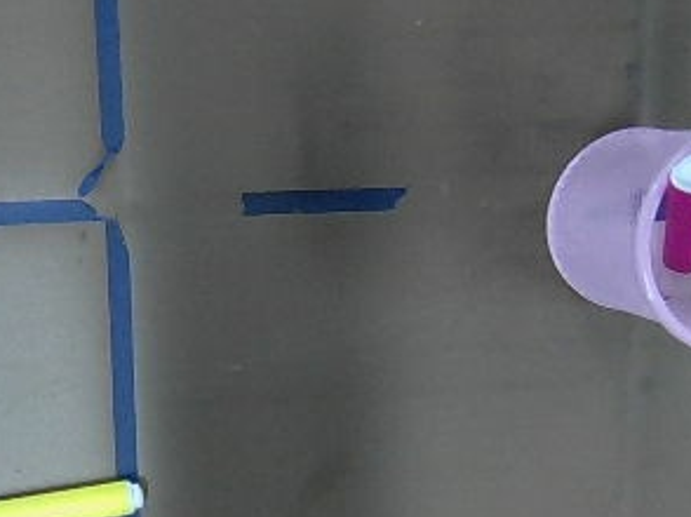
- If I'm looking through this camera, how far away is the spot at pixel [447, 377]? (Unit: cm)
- Approximately 51.2 centimetres.
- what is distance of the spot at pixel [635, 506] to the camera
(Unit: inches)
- Approximately 21.2 inches.
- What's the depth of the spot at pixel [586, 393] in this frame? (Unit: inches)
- Approximately 20.7 inches.
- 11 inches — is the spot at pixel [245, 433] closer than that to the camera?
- No.
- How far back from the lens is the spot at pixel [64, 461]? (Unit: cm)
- Approximately 48.2 centimetres.
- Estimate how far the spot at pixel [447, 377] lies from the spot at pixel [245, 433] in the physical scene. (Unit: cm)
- Approximately 9.7 centimetres.
